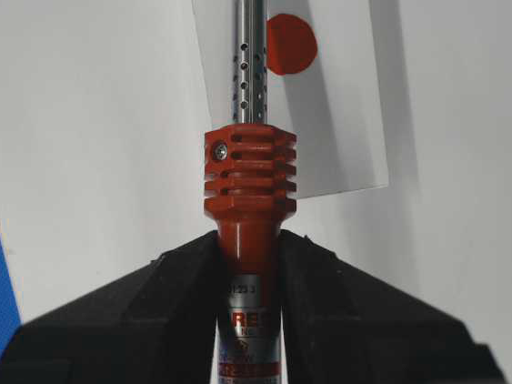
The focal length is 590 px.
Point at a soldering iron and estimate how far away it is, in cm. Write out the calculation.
Position in the image: (248, 172)
Opposite edges: (205, 211), (294, 211)
Span in the image = 294 − 205 = 89 px
Physical span ≈ 2.3 cm
Distance = focal length × physical span / span in the image = 590 × 2.3 / 89 = 15.2 cm
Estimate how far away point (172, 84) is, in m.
0.20
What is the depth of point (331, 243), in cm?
21.4
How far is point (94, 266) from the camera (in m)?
0.21
